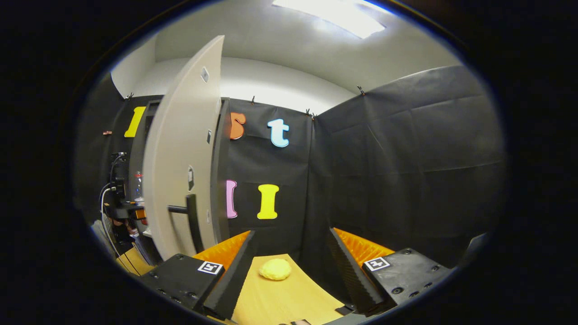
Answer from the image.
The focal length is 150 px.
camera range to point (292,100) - 145 centimetres
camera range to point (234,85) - 129 centimetres
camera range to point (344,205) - 80 centimetres
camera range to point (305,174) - 117 centimetres
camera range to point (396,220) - 49 centimetres
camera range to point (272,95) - 142 centimetres
